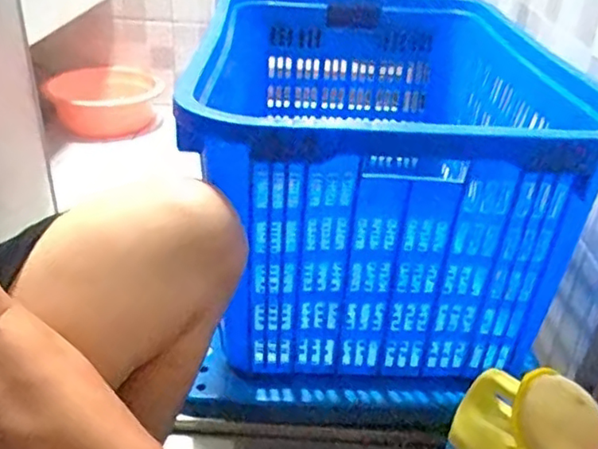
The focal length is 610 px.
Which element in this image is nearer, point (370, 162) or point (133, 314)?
point (133, 314)

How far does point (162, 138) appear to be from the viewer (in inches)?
72.00

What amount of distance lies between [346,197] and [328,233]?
4.9cm

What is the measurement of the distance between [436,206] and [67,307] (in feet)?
1.179

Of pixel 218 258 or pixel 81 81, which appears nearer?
pixel 218 258

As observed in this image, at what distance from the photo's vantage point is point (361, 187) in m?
0.602

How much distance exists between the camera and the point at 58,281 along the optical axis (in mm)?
495

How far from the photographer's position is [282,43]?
1.145 meters

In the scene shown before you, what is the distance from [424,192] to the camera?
0.603m

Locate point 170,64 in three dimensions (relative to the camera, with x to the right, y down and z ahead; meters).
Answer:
(-0.415, -0.518, 1.968)

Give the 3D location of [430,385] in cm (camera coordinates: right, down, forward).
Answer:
(16.1, 19.7, 74.4)

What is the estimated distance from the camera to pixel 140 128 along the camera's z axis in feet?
6.031

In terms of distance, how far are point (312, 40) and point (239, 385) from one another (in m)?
0.689

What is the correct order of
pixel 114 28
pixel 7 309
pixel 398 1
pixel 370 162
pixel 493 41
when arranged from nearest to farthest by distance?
pixel 7 309 < pixel 370 162 < pixel 493 41 < pixel 398 1 < pixel 114 28

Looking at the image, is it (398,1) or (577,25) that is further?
(398,1)

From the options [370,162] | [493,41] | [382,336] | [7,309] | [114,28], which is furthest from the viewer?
[114,28]

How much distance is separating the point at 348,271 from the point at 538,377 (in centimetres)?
22.0

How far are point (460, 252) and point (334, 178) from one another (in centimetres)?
16.8

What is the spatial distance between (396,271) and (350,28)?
0.638m

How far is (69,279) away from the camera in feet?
1.636

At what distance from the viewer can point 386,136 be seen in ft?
1.810

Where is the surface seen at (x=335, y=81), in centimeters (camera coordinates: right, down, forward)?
(6.9, -27.3, 116.6)

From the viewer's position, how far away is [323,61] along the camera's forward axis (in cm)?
115.6
